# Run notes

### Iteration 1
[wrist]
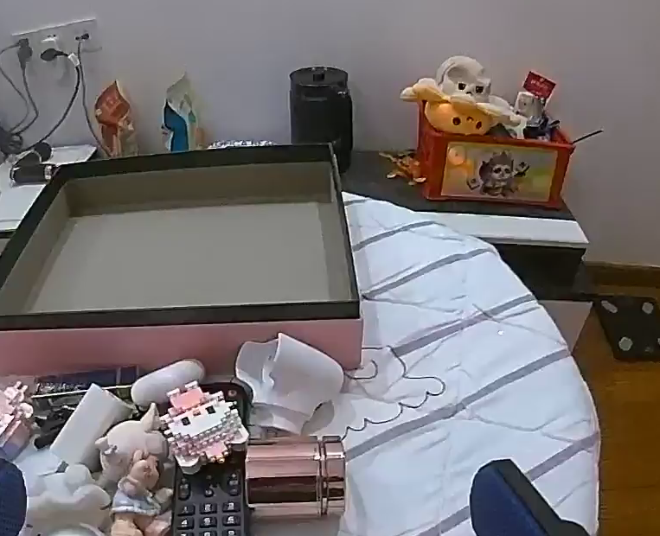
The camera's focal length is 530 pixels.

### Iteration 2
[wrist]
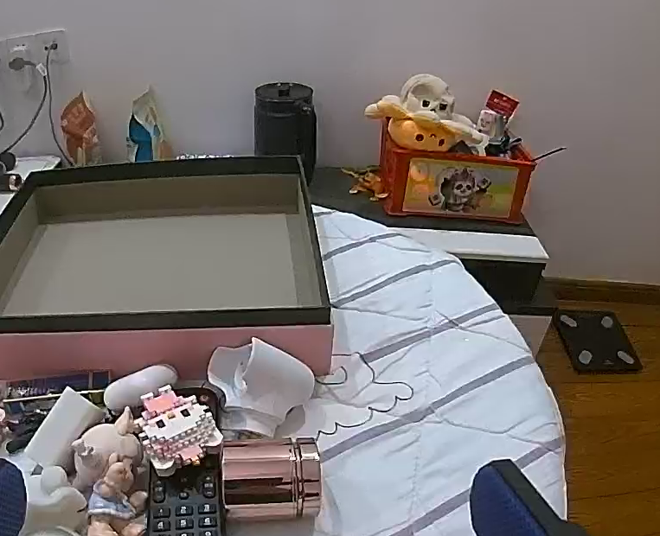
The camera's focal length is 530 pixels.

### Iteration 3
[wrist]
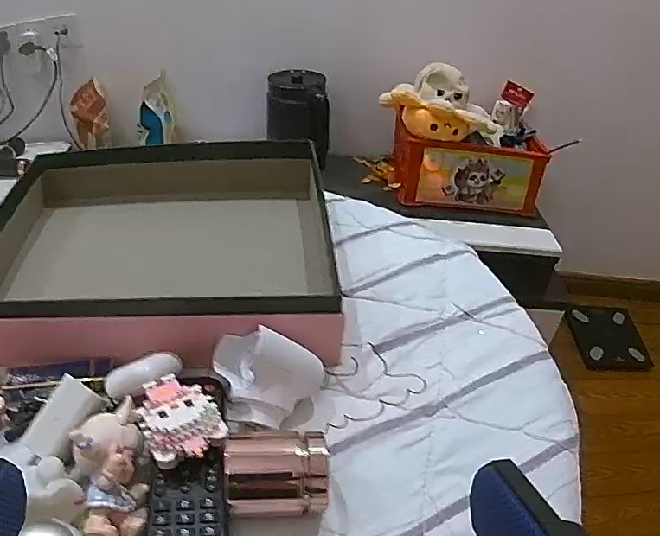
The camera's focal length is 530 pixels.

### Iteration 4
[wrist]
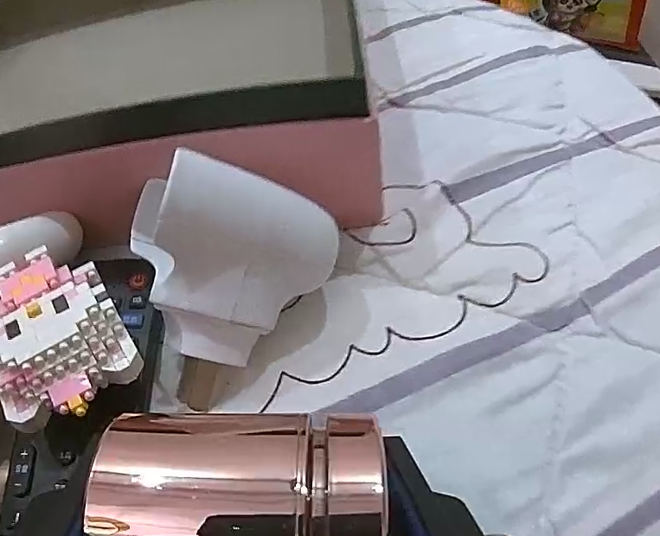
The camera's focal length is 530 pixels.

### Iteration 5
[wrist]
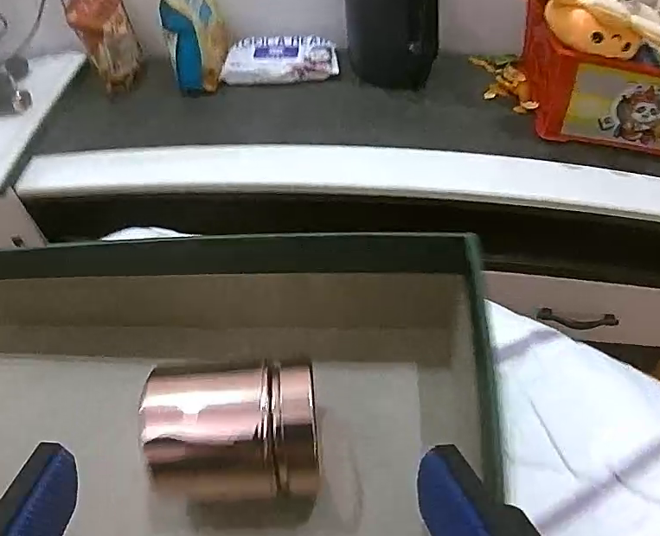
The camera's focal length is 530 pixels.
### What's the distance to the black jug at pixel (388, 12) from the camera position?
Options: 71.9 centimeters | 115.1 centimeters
71.9 centimeters

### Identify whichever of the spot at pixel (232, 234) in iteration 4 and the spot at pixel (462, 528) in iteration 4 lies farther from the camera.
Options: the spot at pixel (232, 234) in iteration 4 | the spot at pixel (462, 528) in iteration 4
the spot at pixel (232, 234) in iteration 4

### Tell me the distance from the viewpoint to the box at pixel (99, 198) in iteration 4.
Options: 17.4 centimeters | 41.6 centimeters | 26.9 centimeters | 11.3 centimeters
17.4 centimeters

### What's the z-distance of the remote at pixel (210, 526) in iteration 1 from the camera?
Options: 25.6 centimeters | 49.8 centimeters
25.6 centimeters

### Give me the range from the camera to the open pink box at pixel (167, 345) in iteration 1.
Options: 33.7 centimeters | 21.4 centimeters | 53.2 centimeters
33.7 centimeters

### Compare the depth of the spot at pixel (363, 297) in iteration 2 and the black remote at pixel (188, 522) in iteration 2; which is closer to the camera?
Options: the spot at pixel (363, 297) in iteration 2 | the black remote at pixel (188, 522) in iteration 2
the black remote at pixel (188, 522) in iteration 2

